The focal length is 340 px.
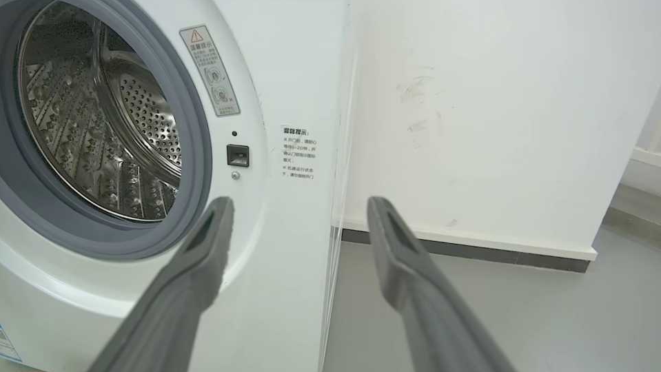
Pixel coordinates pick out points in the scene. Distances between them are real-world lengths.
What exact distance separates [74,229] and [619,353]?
1.068 m

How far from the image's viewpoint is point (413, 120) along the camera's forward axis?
35.43 inches

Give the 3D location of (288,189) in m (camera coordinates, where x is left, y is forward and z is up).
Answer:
(0.041, 0.321, -0.003)

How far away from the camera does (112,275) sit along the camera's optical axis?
0.433 metres

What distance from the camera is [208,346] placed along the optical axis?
17.19 inches

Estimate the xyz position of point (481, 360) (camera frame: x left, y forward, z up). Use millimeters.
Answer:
(-28, 64, -32)

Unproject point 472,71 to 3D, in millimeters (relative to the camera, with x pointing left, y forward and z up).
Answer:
(-332, 831, 270)

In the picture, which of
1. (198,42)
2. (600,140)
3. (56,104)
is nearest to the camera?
(198,42)

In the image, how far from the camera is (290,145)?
30.2 centimetres

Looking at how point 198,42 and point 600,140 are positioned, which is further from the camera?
point 600,140

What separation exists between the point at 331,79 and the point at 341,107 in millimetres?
25

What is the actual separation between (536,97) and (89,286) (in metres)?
0.978

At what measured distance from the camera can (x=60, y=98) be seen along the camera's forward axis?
24.52 inches

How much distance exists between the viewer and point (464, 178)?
935mm

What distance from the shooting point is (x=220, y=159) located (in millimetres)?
339

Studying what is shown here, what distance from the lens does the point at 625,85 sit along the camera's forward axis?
0.795m

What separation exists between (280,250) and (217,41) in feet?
0.691

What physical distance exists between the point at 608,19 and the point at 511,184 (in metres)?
0.409

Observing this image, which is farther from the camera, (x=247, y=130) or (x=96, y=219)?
(x=96, y=219)

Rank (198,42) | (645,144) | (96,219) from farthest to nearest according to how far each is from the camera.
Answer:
(645,144)
(96,219)
(198,42)

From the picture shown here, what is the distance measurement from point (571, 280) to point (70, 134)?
50.72 inches

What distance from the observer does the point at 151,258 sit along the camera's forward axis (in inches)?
16.20

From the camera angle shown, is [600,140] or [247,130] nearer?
[247,130]
